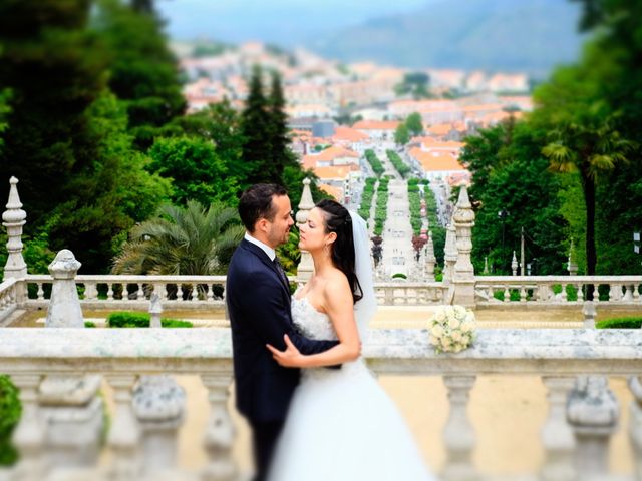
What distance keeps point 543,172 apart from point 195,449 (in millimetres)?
22830

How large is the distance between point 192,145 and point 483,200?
7.87 metres

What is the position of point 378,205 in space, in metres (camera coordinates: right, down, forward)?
(0.98, -0.59, 15.54)

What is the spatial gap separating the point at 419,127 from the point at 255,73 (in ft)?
41.2

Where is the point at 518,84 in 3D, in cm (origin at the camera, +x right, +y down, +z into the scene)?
(107, -84, 493)

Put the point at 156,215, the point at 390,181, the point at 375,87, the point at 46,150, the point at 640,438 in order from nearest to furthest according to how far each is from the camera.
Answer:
1. the point at 640,438
2. the point at 46,150
3. the point at 375,87
4. the point at 390,181
5. the point at 156,215

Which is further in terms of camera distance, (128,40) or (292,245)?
(292,245)

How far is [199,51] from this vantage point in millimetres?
4324

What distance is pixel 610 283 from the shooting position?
16172mm

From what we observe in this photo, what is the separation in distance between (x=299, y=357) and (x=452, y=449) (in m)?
0.68

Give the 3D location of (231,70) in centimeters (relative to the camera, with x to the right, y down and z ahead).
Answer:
(-52, -98, 523)

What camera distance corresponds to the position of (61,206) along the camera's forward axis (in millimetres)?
15961

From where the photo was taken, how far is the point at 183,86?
17.4 feet

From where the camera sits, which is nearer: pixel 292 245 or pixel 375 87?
pixel 375 87

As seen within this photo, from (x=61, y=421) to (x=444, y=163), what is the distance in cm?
1770

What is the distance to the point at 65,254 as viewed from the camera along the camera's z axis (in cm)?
893

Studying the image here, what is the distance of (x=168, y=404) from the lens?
3.27 metres

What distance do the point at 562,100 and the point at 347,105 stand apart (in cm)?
956

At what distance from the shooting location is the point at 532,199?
26.3 m

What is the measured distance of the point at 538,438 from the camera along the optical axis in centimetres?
340

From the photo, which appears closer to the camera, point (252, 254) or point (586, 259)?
point (252, 254)

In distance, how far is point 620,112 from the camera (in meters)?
4.46

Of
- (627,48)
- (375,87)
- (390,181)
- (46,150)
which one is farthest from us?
(390,181)
